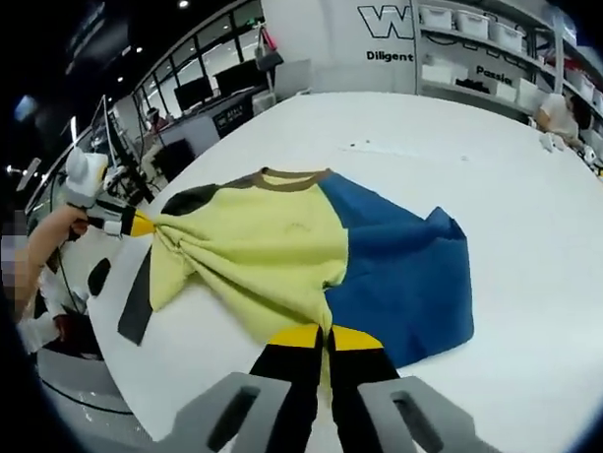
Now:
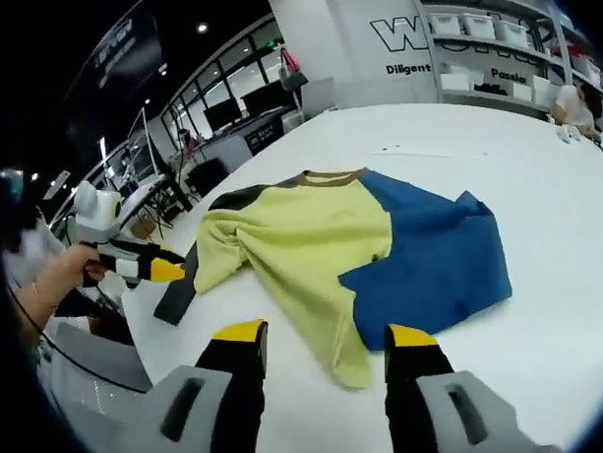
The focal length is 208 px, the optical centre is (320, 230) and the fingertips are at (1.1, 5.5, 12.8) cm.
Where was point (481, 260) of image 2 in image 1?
[446, 294]
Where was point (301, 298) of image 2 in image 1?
[255, 323]
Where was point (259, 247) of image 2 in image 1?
[211, 261]
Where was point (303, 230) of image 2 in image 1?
[252, 249]
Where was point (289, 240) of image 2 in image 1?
[239, 256]
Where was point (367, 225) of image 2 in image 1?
[322, 243]
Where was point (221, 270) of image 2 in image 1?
[174, 286]
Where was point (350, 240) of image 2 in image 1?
[302, 261]
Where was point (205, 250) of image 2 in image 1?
[157, 262]
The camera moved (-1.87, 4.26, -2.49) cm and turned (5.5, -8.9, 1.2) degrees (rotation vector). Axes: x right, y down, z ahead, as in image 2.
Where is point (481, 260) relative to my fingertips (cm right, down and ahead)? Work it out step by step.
Match in image 1: (446, 294)
Lens distortion: too large to triangulate
Depth by eye ≈ 16.6 cm
Right of the camera ≈ 16.7 cm
Down from the camera ≈ 3.1 cm
Offset = (right, down, depth) - fingertips = (16.7, 3.1, 16.6) - (1.1, 5.5, 12.8) = (15.6, -2.4, 3.8) cm
If I closed now, would that point be between the fingertips? no
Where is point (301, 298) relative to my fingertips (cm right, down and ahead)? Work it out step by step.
Match in image 1: (255, 323)
Lens distortion: too large to triangulate
Depth by eye ≈ 19.5 cm
Right of the camera ≈ -1.9 cm
Down from the camera ≈ 6.7 cm
Offset = (right, down, depth) - fingertips = (-1.9, 6.7, 19.5) - (1.1, 5.5, 12.8) = (-3.0, 1.2, 6.7) cm
If I closed now, would that point be between the fingertips? no
